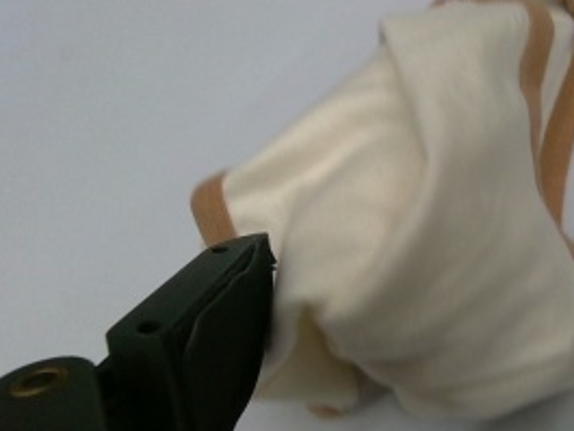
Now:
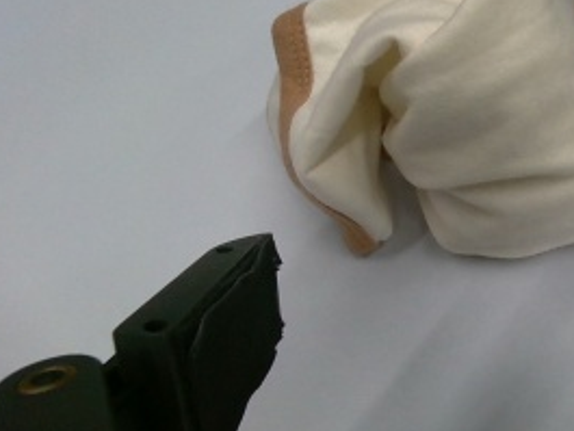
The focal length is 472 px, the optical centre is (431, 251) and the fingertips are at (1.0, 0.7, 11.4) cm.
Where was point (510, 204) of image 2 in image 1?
[474, 396]
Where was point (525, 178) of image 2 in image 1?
[487, 375]
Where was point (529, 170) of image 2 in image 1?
[490, 373]
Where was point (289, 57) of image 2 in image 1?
[211, 236]
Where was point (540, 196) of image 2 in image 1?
[506, 387]
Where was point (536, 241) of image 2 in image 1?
[512, 403]
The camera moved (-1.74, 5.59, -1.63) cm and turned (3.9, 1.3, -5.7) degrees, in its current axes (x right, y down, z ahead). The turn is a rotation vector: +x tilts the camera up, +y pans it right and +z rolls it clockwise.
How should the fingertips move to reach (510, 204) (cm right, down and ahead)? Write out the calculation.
Same point in image 1: (474, 396)
Lens distortion: small
With the camera's turn undone = (474, 396) rotated by (-3.9, -1.3, 5.7) degrees = (448, 435)
Shift in y = 435 - 204 = 231 px
Pixels from centre = 435 - 251 = 184 px
Depth = (focal length * move down - pixels from centre * move ahead) / shift = (472 * 5.59 - 184 * (-1.63)) / 231 = (2638.48 - (-299.92)) / 231 = 2938.4 / 231 = 12.7 cm
Right of the camera = (x - centre x) * depth / focal length = (510 - 431) * 12.7 / 472 = 2.1 cm
Down from the camera = (y - centre y) * depth / focal length = (204 - 251) * 12.7 / 472 = -1.3 cm
Offset = (right, down, depth) - fingertips = (2.1, -1.3, 12.7) - (1.0, 0.7, 11.4) = (1.1, -2.0, 1.3) cm
Would the fingertips close on that exact spot? no
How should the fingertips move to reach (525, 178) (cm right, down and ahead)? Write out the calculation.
Same point in image 1: (487, 375)
Lens distortion: small
With the camera's turn undone = (487, 375) rotated by (-3.9, -1.3, 5.7) degrees = (463, 414)
Shift in y = 414 - 178 = 236 px
Pixels from centre = 414 - 251 = 163 px
Depth = (focal length * move down - pixels from centre * move ahead) / shift = (472 * 5.59 - 163 * (-1.63)) / 236 = (2638.48 - (-265.69)) / 236 = 2904.17 / 236 = 12.3 cm
Right of the camera = (x - centre x) * depth / focal length = (525 - 431) * 12.3 / 472 = 2.4 cm
Down from the camera = (y - centre y) * depth / focal length = (178 - 251) * 12.3 / 472 = -1.9 cm
Offset = (right, down, depth) - fingertips = (2.4, -1.9, 12.3) - (1.0, 0.7, 11.4) = (1.4, -2.6, 0.9) cm
Would the fingertips close on that exact spot? no
